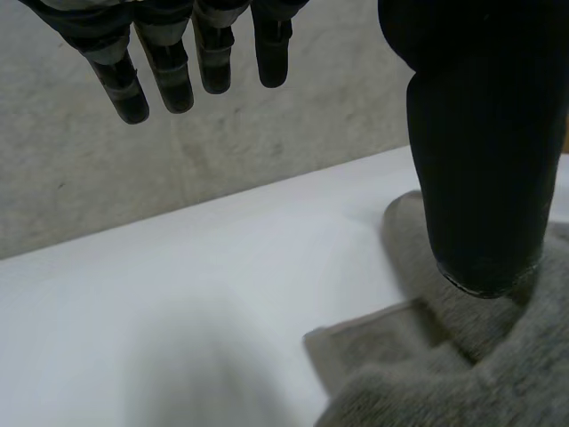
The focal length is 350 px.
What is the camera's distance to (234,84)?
0.691 m

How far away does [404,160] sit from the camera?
80.7 cm

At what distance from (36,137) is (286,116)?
46.5cm

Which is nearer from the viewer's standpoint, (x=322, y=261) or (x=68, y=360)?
(x=68, y=360)

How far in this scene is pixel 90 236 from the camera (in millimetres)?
639

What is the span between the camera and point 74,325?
1.226ft

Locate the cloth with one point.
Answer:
(418, 374)

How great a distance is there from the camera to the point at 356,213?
1.796ft

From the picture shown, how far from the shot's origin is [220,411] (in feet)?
0.842

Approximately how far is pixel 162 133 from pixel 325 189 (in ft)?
1.081

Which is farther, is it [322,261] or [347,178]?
[347,178]

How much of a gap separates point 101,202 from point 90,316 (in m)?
0.315

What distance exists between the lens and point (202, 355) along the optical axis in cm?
30.9

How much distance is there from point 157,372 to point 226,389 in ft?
0.215

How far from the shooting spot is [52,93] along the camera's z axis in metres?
0.567

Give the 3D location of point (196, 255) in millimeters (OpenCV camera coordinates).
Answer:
(-124, 55, 488)

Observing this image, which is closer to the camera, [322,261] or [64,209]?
[322,261]

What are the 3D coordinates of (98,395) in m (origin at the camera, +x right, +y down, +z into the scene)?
(-0.149, 0.143, 0.276)
